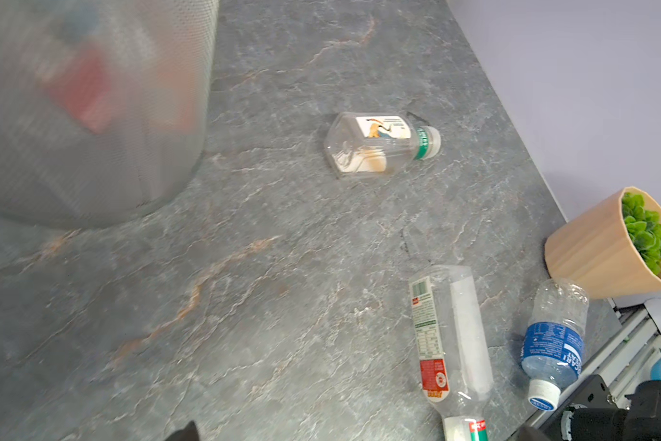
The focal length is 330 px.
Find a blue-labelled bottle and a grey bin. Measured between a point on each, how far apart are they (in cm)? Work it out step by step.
Blue-labelled bottle: at (554, 348), depth ≈ 38.3 cm
Grey bin: at (45, 83), depth ≈ 15.2 cm
Difference across the image ≈ 42.3 cm
Depth difference = 38.3 − 15.2 = 23.1 cm
Distance = √(difference across the image² + depth difference²) = √(42.3² + 23.1²) = 48.2 cm
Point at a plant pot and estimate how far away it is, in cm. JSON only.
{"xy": [590, 252], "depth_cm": 43.9}
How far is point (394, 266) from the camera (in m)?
0.396
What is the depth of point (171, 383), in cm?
27.0
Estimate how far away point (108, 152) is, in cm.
21.3
